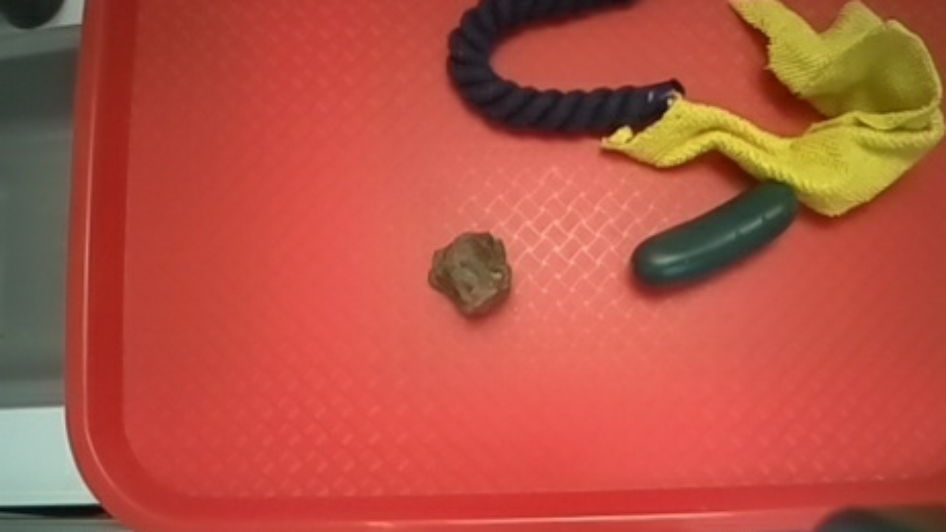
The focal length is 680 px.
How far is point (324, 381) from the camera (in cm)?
28.8
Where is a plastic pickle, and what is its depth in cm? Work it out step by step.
Position in the image: (713, 236)
Endpoints: (635, 278), (794, 199)
Span in pixels = √((794 - 635)² + (278 - 199)²) = 178 px
Real span ≈ 7.4 cm
Depth = focal length · real span / span in pixels = 680 · 7.4 / 178 = 28.3 cm
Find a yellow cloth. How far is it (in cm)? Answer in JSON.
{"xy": [836, 103], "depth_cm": 28.6}
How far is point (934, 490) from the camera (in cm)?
27.9
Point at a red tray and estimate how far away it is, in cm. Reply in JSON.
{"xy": [306, 445], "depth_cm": 28.6}
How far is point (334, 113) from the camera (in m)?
0.295
